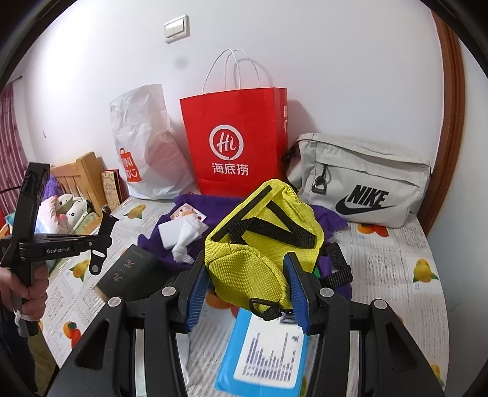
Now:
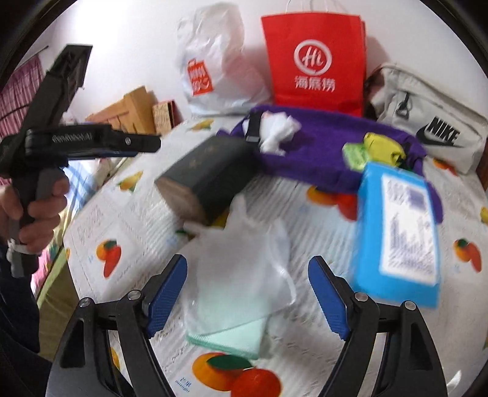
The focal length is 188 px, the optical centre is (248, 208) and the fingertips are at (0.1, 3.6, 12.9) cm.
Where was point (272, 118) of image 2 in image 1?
[181, 223]
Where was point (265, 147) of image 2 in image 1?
[175, 254]
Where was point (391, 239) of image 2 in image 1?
[248, 354]
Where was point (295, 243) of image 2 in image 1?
[194, 340]
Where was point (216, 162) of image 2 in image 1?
[133, 275]
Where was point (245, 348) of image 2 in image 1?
out of view
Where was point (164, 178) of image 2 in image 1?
[97, 287]
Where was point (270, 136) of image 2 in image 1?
[178, 242]
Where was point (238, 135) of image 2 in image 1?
[155, 239]
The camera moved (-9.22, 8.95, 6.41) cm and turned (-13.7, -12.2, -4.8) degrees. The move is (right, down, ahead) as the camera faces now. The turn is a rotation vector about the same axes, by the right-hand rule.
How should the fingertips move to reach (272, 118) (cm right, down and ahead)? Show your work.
Same point in image 1: (181, 223)
Lens distortion: too large to triangulate
Depth ≈ 30.6 cm
Right of the camera ≈ 4.3 cm
Down from the camera ≈ -16.0 cm
From the fingertips = (right, down, depth) - fingertips = (4.3, -16.0, 30.6) - (0.1, 3.6, 12.9) = (4.2, -19.6, 17.7) cm
Would the fingertips close on that exact spot? no
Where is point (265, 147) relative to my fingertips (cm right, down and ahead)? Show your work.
Same point in image 1: (175, 254)
Lens distortion: too large to triangulate
Depth ≈ 28.8 cm
Right of the camera ≈ 2.8 cm
Down from the camera ≈ -9.5 cm
From the fingertips = (right, down, depth) - fingertips = (2.8, -9.5, 28.8) - (0.1, 3.6, 12.9) = (2.7, -13.1, 15.9) cm
Would the fingertips close on that exact spot? no
